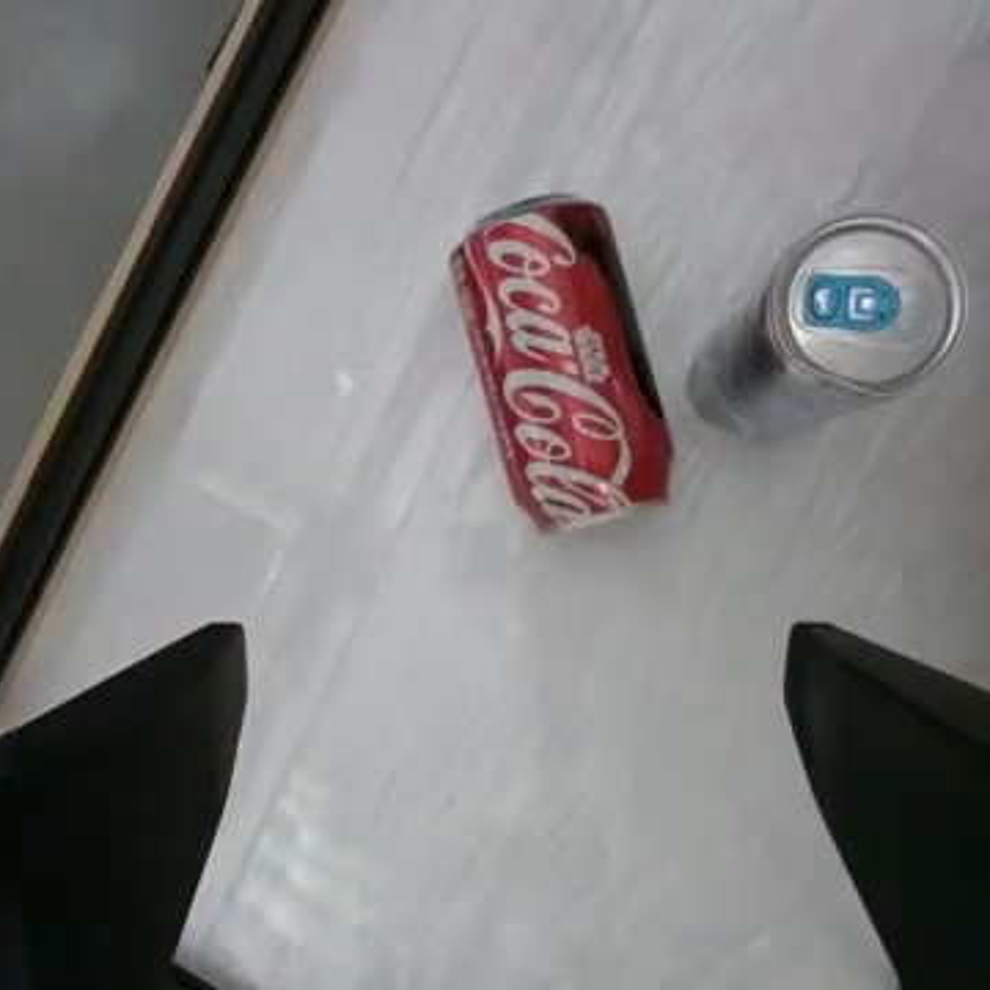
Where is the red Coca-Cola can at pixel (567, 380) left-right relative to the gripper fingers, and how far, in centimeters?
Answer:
Right: 4.0 cm.
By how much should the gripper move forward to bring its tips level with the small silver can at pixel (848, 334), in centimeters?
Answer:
15.0 cm.
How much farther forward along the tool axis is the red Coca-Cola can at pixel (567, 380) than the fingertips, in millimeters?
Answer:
221 mm.
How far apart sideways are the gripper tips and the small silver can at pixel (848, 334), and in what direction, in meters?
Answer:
Right: 0.106 m.
